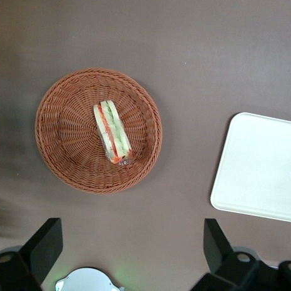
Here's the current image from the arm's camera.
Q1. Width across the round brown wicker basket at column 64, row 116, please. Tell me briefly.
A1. 295 mm

